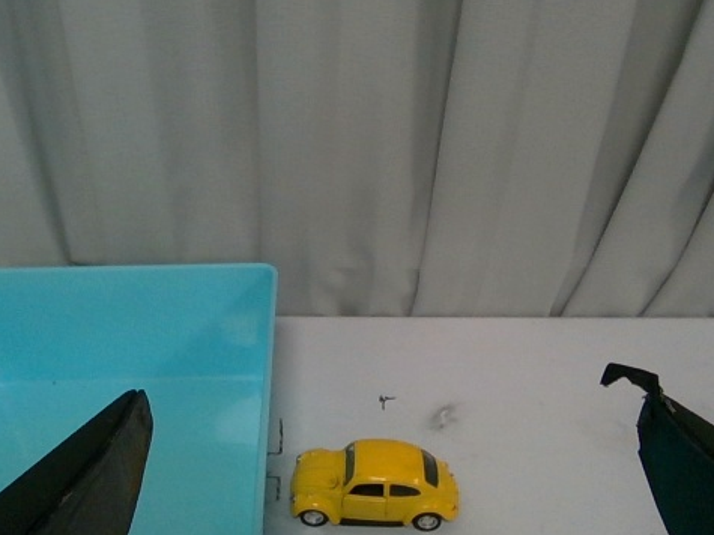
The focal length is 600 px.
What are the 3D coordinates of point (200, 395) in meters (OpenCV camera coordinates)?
(-0.120, 0.099, 0.456)

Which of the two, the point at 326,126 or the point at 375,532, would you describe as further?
the point at 326,126

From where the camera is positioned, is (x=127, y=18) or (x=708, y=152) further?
(x=708, y=152)

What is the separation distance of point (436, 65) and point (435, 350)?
23.8cm

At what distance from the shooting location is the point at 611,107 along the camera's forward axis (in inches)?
17.70

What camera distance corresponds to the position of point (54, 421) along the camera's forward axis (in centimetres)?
43.2

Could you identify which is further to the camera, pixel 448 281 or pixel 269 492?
pixel 448 281

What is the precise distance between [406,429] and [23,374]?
0.303 m

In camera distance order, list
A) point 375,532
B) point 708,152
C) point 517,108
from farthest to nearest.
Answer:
1. point 708,152
2. point 517,108
3. point 375,532

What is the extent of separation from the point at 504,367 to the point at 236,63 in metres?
0.323

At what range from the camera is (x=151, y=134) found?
1.396 feet

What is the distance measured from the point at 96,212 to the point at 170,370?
137mm

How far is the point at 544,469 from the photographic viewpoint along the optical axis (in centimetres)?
42.3

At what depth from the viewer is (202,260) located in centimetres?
50.0

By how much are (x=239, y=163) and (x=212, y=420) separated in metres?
0.192

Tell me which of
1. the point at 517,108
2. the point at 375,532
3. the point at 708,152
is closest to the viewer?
the point at 375,532

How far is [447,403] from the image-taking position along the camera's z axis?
472 mm

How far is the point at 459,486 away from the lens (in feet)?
1.332

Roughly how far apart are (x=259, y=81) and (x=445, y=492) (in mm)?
293

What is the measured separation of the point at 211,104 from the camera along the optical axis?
0.421 metres

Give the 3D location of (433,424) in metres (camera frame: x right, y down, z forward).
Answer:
(0.057, 0.118, 0.453)

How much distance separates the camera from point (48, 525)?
0.068 metres

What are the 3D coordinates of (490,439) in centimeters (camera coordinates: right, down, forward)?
(9.8, 12.6, 44.4)
